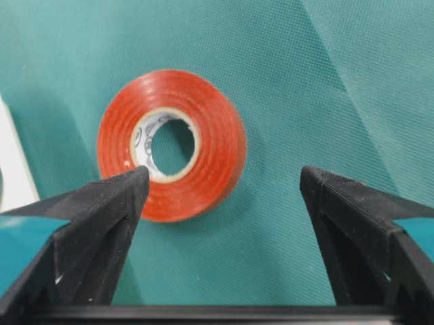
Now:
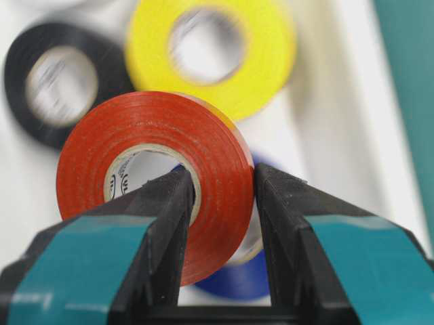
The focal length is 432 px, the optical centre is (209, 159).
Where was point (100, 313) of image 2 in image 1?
on the gripper
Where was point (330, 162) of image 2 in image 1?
out of view
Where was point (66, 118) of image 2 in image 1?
out of view
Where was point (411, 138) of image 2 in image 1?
out of view
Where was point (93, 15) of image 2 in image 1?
out of view
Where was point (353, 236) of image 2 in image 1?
on the gripper
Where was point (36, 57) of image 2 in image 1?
out of view
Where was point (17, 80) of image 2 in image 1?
out of view
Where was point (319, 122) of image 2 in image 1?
out of view
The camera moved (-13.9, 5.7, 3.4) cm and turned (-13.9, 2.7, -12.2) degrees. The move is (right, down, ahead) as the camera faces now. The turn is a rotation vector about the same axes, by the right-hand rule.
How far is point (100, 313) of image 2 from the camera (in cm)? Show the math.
Match in image 1: it moves with the camera, so can't triangulate
Estimated depth ≈ 6.7 cm
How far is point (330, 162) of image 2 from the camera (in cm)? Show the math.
Match in image 1: out of view, so can't triangulate
Estimated depth ≈ 20.6 cm
